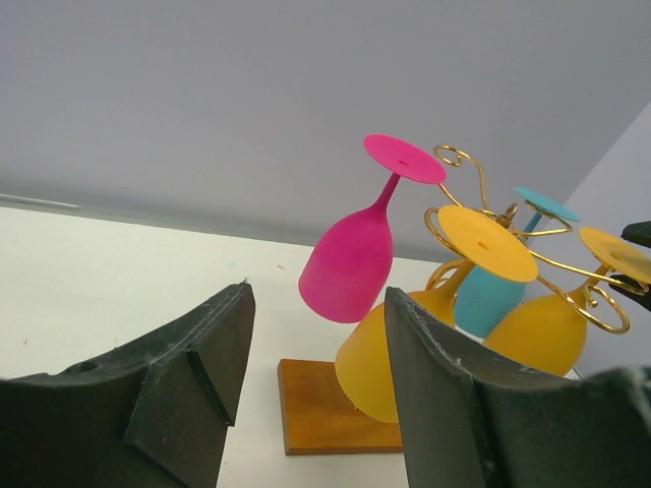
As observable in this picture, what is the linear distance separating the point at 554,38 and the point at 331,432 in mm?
703

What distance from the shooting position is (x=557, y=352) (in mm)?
384

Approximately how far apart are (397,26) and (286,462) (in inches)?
23.85

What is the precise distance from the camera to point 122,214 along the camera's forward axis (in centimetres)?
68.2

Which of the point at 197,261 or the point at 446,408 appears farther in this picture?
the point at 197,261

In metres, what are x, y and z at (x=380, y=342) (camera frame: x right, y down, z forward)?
(0.039, 0.073, 0.307)

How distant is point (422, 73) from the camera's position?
0.643 meters

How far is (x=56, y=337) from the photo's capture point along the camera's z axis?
466 millimetres

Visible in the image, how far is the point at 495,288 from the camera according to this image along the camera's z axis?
455 millimetres

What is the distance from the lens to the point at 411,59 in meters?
0.623

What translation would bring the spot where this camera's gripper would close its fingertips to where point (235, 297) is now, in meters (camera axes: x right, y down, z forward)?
(-0.025, -0.001, -0.024)

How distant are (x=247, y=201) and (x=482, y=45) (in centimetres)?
47.4

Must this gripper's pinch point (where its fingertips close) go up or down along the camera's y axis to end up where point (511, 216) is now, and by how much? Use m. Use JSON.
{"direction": "up", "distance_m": 0.044}

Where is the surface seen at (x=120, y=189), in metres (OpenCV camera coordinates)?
(-0.349, -0.097, 0.658)

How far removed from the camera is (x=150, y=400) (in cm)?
6.7

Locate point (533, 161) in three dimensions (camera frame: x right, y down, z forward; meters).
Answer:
(0.422, -0.180, 0.819)

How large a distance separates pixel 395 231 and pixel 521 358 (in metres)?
0.496

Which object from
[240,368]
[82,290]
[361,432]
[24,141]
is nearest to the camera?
[240,368]

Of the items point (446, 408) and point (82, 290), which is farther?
point (82, 290)

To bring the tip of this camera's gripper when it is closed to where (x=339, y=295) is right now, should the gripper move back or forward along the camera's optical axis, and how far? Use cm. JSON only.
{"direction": "forward", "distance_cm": 22.8}

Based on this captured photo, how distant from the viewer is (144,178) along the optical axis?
2.151 feet

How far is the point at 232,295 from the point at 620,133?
3.203 feet

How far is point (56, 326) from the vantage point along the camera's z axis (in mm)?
475

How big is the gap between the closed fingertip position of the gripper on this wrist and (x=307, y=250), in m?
0.626

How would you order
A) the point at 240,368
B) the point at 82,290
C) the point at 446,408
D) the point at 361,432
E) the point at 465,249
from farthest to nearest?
the point at 82,290, the point at 361,432, the point at 465,249, the point at 240,368, the point at 446,408

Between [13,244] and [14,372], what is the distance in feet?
0.687

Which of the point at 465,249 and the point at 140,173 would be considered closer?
the point at 465,249
